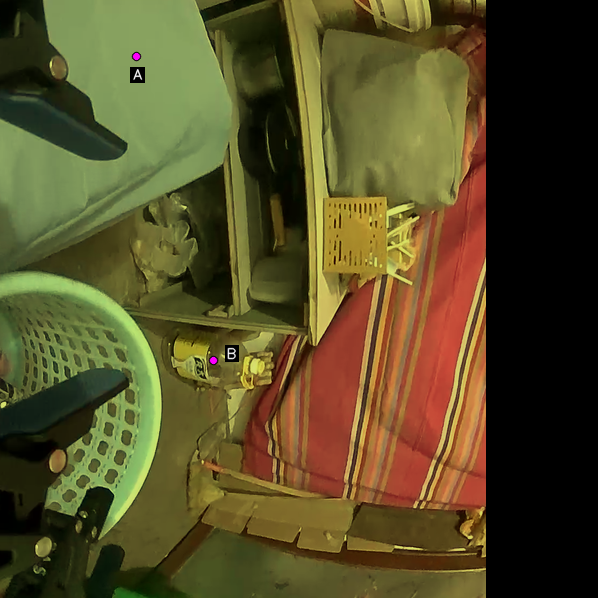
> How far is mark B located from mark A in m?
0.90m.
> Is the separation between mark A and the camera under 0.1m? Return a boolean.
False
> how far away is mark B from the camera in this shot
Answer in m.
1.03m.
